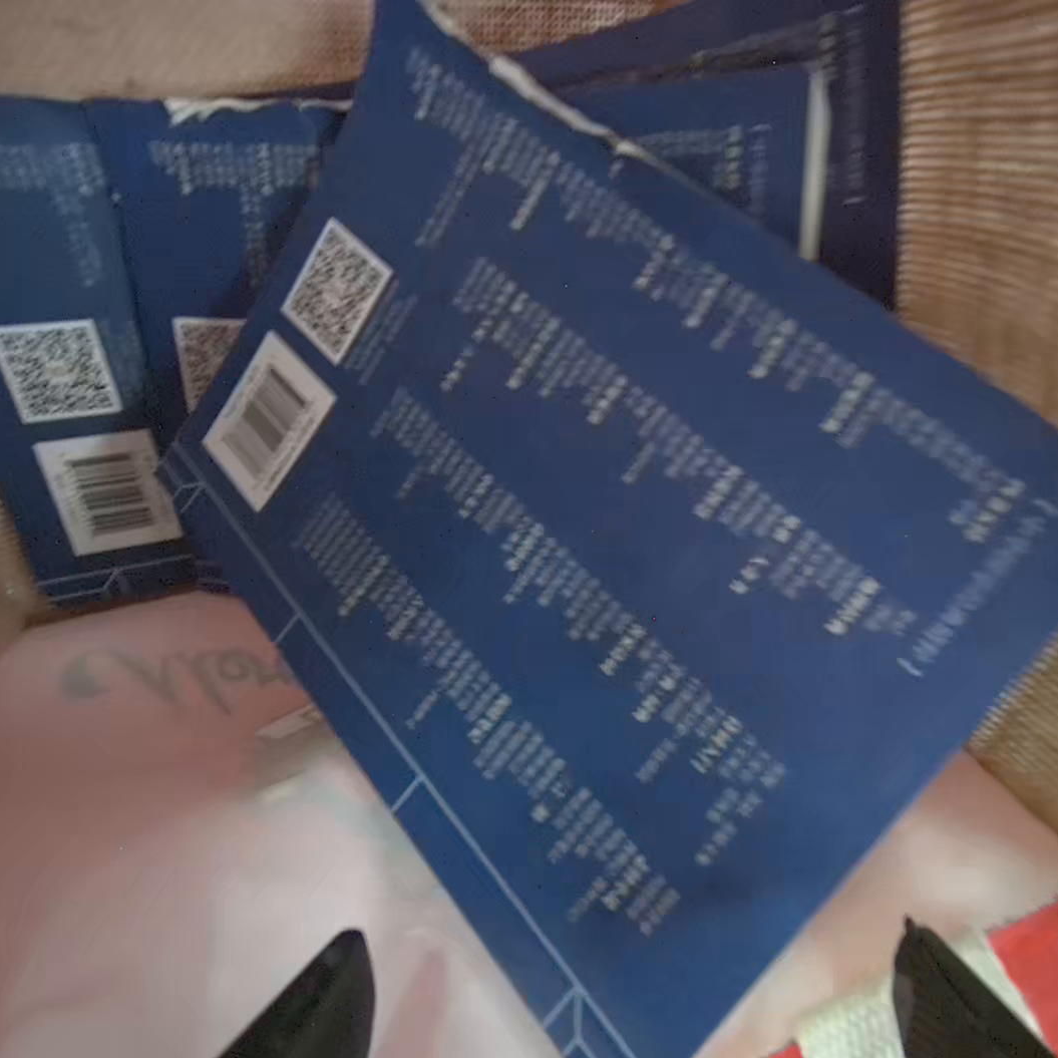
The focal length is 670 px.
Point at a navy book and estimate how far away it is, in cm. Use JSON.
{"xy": [654, 554], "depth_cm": 13.6}
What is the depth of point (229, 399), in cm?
18.1
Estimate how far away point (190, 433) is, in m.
0.188
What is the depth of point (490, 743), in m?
0.154
